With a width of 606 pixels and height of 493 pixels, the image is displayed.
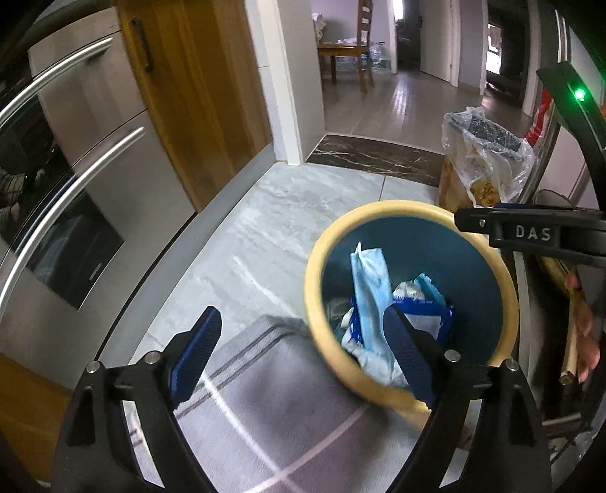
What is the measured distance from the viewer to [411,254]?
335 mm

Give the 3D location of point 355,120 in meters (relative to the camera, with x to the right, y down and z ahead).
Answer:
(0.299, -0.694, 1.105)

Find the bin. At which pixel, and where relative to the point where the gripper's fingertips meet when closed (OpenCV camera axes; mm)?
(314, 273), offset (15, -10, 101)

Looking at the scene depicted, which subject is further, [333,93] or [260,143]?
[333,93]

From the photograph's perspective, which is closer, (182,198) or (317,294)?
(317,294)

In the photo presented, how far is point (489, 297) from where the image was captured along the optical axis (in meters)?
0.22

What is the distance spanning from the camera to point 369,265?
285 mm

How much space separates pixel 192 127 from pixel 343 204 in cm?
47.9

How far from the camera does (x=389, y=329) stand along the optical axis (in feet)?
0.33

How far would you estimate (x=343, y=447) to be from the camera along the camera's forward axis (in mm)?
156

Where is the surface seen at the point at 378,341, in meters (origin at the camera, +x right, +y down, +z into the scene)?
(0.117, 0.138, 0.315)

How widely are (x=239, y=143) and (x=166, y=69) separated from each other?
1.153 feet

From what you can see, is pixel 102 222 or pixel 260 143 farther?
pixel 260 143

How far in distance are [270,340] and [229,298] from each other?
335mm

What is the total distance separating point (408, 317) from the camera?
0.31 meters

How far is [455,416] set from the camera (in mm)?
41

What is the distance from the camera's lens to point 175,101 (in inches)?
15.59

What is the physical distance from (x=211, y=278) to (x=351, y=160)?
0.66 m
